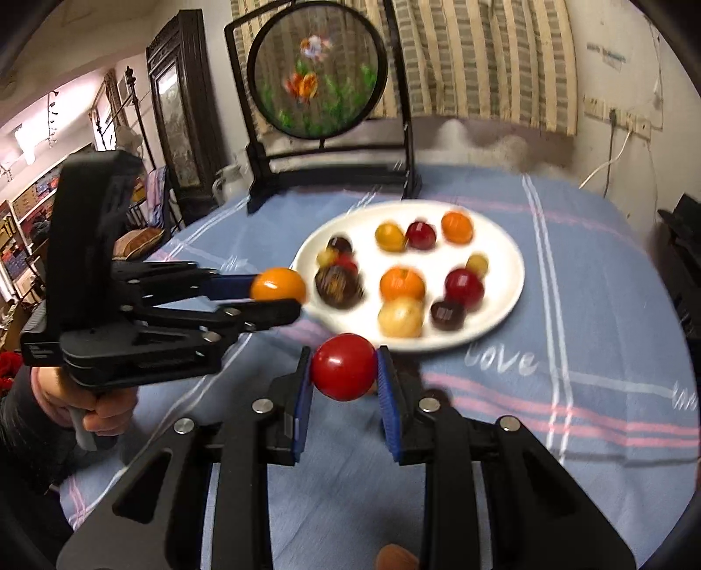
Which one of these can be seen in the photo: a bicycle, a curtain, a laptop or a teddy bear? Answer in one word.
Curtain
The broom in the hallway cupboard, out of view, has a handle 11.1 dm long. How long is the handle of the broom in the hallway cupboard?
11.1 dm
Let me know the depth of point [404, 92]. Measure in cm. A rough figure will do.
35 cm
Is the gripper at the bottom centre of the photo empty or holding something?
Holding something
checking depth order, the white plate at [504, 246] or point [380, 122] nearer the camera?
the white plate at [504, 246]
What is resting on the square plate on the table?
The plate is round; it holds fruit.
The red fruit at [344, 373] and point [247, 319]: which one is nearer to the camera?
the red fruit at [344, 373]
Can you measure the white plate at [504, 246] to the red fruit at [344, 373] in cm? A rough figure will do.
26 cm
